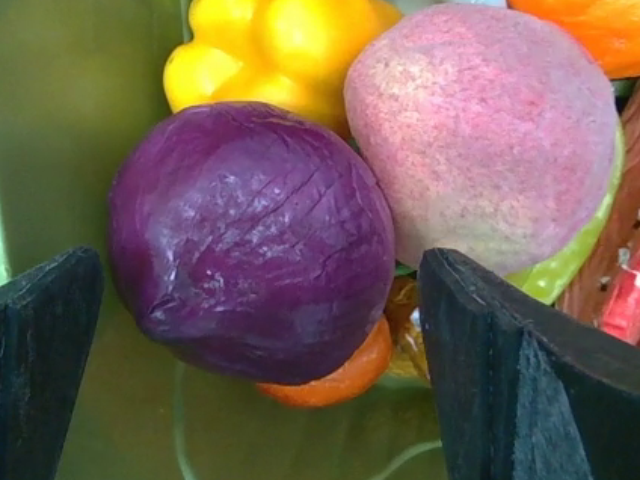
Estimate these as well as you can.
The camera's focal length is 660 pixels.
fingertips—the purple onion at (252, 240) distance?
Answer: about 0.5 inches
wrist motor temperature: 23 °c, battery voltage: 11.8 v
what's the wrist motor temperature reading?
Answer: 23 °c
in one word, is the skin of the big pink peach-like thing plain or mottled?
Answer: mottled
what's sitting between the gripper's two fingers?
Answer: a round purple onion-like thing
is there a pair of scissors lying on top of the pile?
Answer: no, no scissors there
